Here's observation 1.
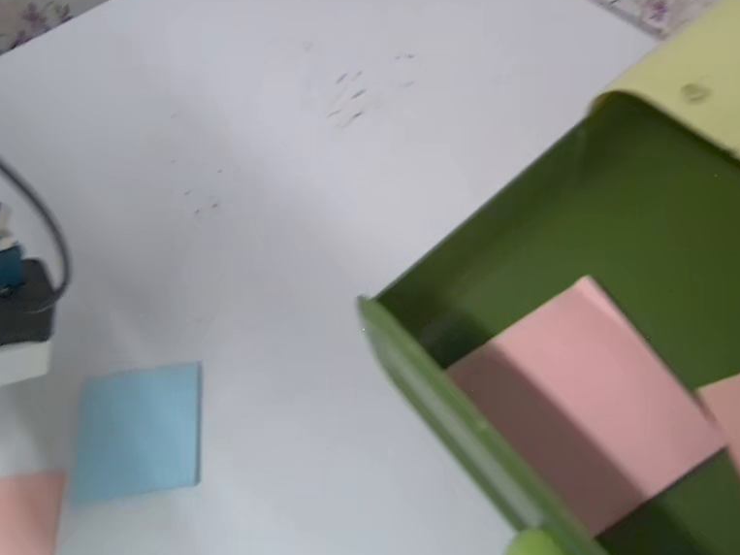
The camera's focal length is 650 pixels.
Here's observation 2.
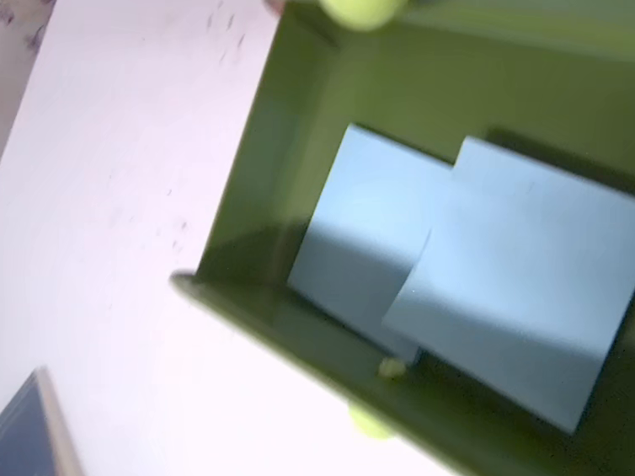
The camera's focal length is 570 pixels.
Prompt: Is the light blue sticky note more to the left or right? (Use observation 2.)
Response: right

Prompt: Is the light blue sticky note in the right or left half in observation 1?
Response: left

